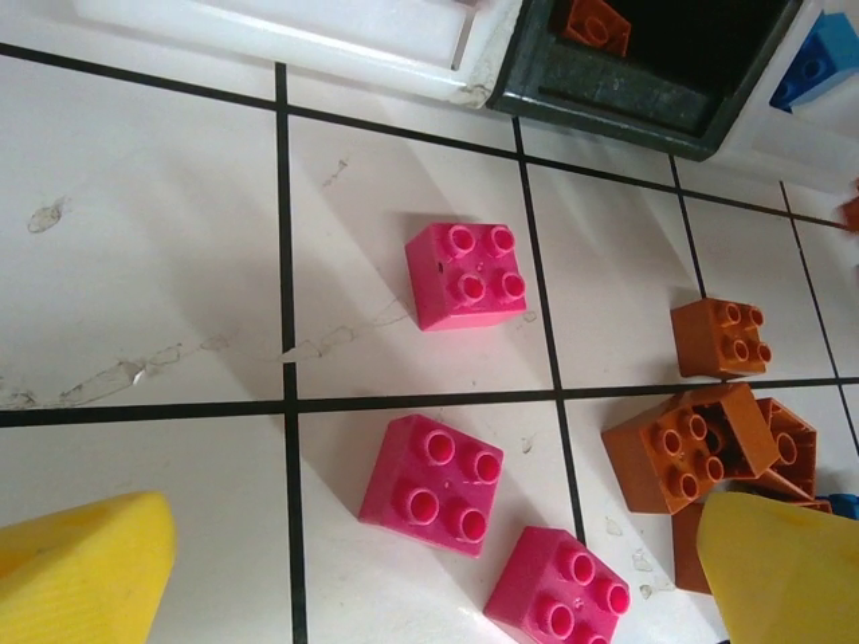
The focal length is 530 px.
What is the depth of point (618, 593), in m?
0.162
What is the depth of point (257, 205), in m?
0.164
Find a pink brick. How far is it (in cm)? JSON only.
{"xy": [556, 593], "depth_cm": 15.5}
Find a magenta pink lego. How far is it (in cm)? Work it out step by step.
Location: (434, 482)
Endpoints: (377, 463), (491, 501)
Apparent span = sqrt((491 - 377)^2 + (501 - 463)^2) = 120 px
Actual span: about 3.5 cm
Distance from the camera = focal length * actual span / apparent span = 530 * 3.5 / 120 = 15.5 cm
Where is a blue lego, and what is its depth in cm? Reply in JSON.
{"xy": [824, 63], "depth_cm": 25.9}
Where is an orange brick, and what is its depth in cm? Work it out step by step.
Location: (717, 338)
Endpoints: (675, 344), (757, 332)
Apparent span = sqrt((757 - 675)^2 + (344 - 332)^2) = 83 px
Actual span: about 3.6 cm
Distance from the camera = focal length * actual span / apparent span = 530 * 3.6 / 83 = 23.0 cm
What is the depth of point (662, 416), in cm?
19.4
